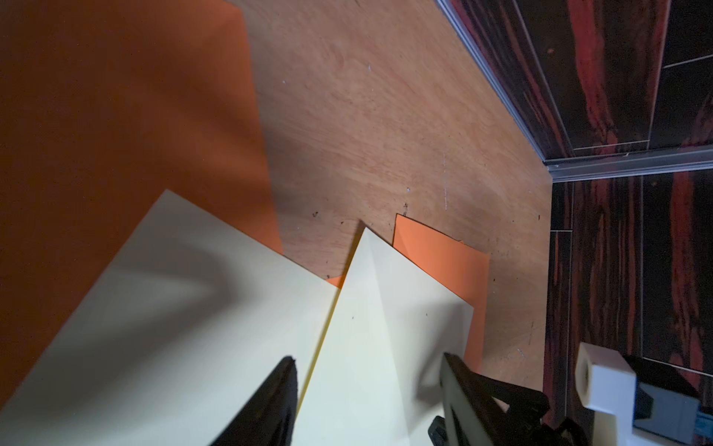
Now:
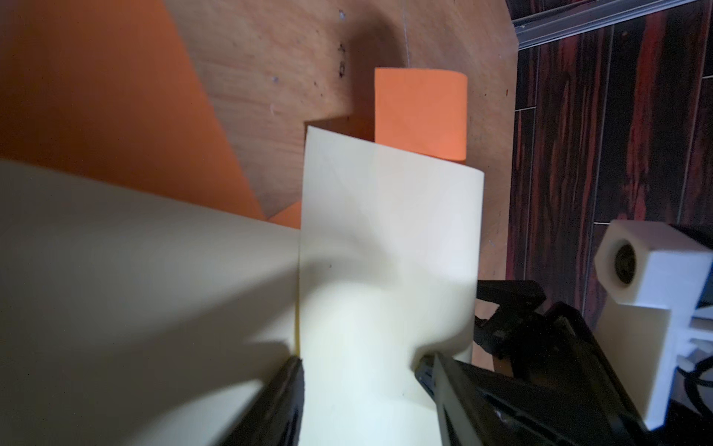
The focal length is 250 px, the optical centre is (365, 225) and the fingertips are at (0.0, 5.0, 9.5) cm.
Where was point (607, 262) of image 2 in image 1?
[581, 376]
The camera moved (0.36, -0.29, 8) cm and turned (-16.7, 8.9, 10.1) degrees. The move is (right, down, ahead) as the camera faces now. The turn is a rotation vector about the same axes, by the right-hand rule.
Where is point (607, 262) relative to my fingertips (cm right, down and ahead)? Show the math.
In image 1: (581, 376)
Lens distortion: small
With the camera's turn undone = (581, 376) rotated by (16.7, -8.9, -10.1) degrees = (518, 251)
Shift in x = 518 − 607 = -89 px
Pixels from centre = 518 − 365 = 153 px
Depth = (focal length × move right − pixels from centre × move ahead) / shift = (250 × 0.36 − 153 × 8) / (-89) = (90 − 1224) / (-89) = -1134 / (-89) = 12.7 cm
Right of the camera ≈ 12.3 cm
Down from the camera ≈ 1.7 cm
Offset = (right, down, depth) − fingertips = (12.3, 1.7, 12.7) − (0.0, 5.0, 9.5) = (12.3, -3.3, 3.2) cm
Between the fingers? no
